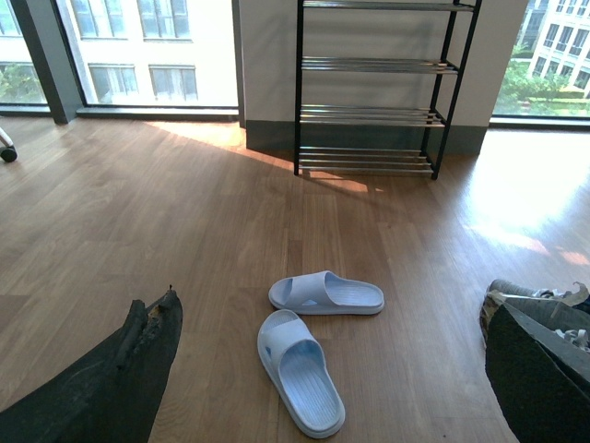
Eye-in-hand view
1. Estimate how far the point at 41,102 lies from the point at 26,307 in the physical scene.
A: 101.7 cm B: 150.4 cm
B
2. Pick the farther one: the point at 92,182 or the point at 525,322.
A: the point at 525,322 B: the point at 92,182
B
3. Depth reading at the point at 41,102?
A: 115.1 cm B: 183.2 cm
B
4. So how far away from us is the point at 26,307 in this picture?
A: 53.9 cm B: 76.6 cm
B
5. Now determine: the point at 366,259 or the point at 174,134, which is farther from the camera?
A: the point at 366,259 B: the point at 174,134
B
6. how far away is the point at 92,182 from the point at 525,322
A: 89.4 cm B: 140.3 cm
B
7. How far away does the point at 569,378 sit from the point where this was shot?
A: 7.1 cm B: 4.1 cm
A
